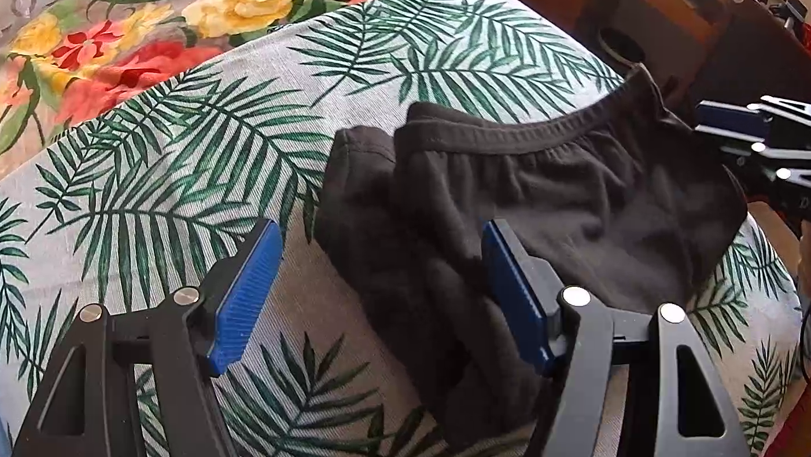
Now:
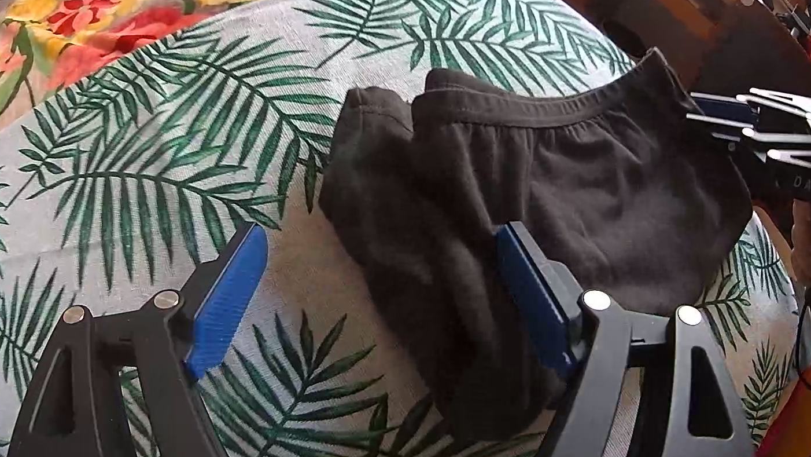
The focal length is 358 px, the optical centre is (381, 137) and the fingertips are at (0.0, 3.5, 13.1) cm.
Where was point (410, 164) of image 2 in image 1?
[395, 195]
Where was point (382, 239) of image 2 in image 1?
[373, 265]
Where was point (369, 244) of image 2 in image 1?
[362, 270]
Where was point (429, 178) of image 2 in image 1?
[412, 206]
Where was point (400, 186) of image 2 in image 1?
[387, 216]
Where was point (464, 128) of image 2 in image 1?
[439, 156]
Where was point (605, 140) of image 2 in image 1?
[587, 161]
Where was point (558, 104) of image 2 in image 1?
[539, 129]
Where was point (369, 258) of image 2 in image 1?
[363, 283]
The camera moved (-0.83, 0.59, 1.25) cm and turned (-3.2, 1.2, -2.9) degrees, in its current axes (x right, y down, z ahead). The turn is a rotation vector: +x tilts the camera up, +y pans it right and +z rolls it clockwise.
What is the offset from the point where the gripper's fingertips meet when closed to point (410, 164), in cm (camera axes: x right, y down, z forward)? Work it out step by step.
In image 1: (395, 195)
Lens distortion: small
Without the rotation = (395, 195) rotated by (3.2, -1.2, 2.9) degrees = (385, 175)
Parallax in x = 385 − 410 = -25 px
Pixels from centre = 385 − 381 = 4 px
Depth = (focal length × move right − pixels from centre × move ahead) / parallax = (358 × (-0.83) − 4 × 1.25) / (-25) = (-297.14 − 5) / (-25) = -302.14 / (-25) = 12.1 cm
Right of the camera = (x − centre x) × depth / focal length = (410 − 381) × 12.1 / 358 = 1.0 cm
Down from the camera = (y − centre y) × depth / focal length = (164 − 137) × 12.1 / 358 = 0.9 cm
Offset = (right, down, depth) − fingertips = (1.0, 0.9, 12.1) − (0.0, 3.5, 13.1) = (1.0, -2.6, -1.0) cm
If I closed now, would that point be between the fingertips? no
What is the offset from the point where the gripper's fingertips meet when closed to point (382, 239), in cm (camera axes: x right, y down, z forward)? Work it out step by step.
In image 1: (373, 265)
Lens distortion: small
Without the rotation = (373, 265) rotated by (3.2, -1.2, 2.9) degrees = (360, 242)
Parallax in x = 360 − 382 = -22 px
Pixels from centre = 360 − 381 = -21 px
Depth = (focal length × move right − pixels from centre × move ahead) / parallax = (358 × (-0.83) − (-21) × 1.25) / (-22) = (-297.14 − (-26.25)) / (-22) = -270.89 / (-22) = 12.3 cm
Right of the camera = (x − centre x) × depth / focal length = (382 − 381) × 12.3 / 358 = 0.0 cm
Down from the camera = (y − centre y) × depth / focal length = (239 − 137) × 12.3 / 358 = 3.5 cm
Offset = (right, down, depth) − fingertips = (0.0, 3.5, 12.3) − (0.0, 3.5, 13.1) = (0.0, 0.0, -0.8) cm
If I closed now, would that point be between the fingertips? yes
